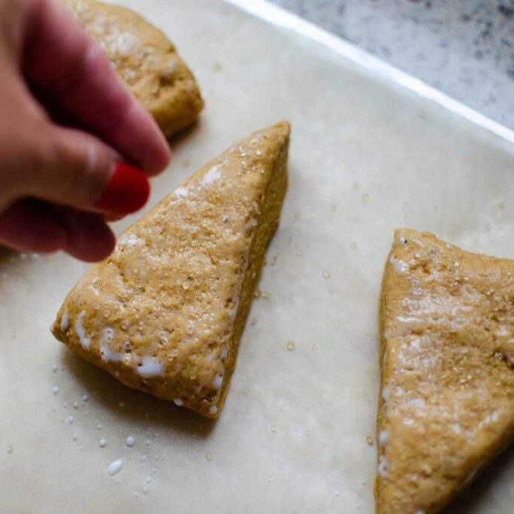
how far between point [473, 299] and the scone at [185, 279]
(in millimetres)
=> about 82 mm
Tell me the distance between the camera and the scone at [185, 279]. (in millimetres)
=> about 280 mm
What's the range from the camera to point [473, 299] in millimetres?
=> about 275 mm
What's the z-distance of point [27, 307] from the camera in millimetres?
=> about 300 mm
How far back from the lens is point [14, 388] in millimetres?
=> about 289 mm
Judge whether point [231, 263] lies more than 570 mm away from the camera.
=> nope
